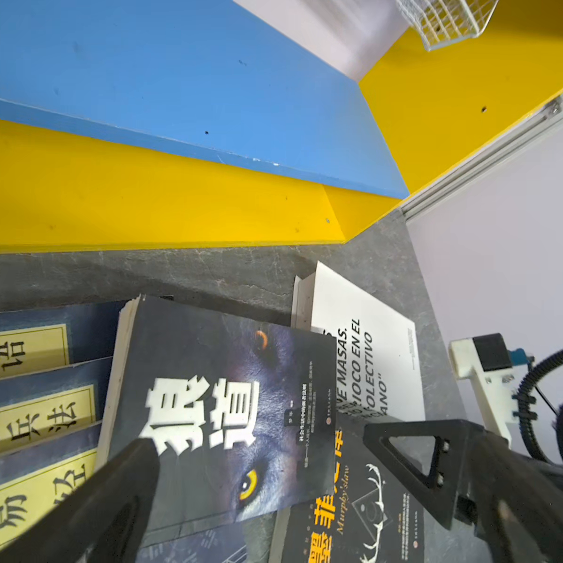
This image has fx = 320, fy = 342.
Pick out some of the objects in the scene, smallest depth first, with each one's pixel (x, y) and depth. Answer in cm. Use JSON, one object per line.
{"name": "dark book with wolf", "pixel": [238, 413], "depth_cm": 25.8}
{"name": "dark book with wolf", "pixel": [367, 515], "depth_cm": 34.8}
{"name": "white book", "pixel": [378, 376], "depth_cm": 41.7}

